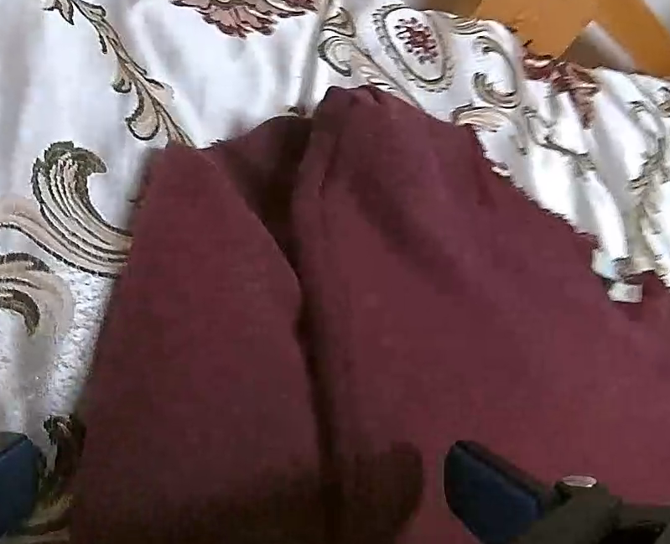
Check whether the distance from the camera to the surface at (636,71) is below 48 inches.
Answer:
yes
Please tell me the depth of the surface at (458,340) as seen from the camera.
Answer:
9.1 inches or so.
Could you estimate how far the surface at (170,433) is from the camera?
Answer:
Approximately 5.7 inches.
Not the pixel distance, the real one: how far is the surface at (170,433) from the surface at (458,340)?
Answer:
About 4.8 inches apart.
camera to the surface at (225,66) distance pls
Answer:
Depth: 10.6 inches.
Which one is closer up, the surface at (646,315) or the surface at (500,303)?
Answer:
Looks like the surface at (500,303).
